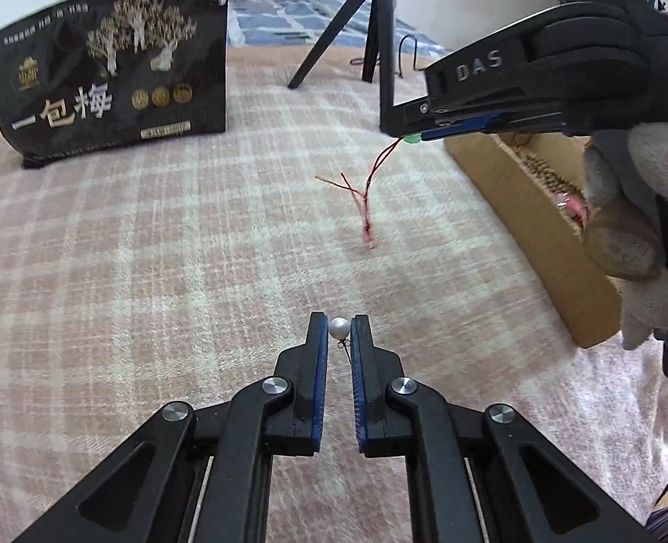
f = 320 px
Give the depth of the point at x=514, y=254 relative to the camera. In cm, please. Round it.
Roughly 24 centimeters from the viewpoint.

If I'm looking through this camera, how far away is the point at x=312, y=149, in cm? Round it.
Looks like 27 centimeters.

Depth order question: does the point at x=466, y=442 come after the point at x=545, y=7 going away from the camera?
No.

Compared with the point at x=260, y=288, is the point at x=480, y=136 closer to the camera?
No.

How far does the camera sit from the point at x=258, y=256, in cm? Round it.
I'd say 20 centimeters.

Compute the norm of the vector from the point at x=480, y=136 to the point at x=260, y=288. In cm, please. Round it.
About 23 centimeters, straight-line.

